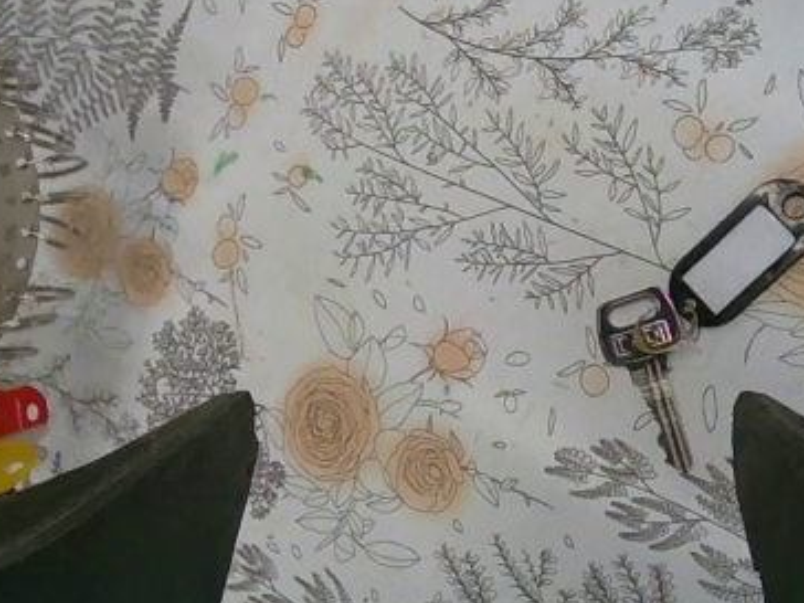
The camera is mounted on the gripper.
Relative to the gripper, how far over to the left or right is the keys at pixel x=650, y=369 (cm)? right: 4.5 cm
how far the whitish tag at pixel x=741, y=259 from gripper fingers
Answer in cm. 11.6 cm
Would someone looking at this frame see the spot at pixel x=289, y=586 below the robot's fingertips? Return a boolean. true
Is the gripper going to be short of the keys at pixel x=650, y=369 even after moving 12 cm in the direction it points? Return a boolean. false
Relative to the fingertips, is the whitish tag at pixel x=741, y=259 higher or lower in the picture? higher
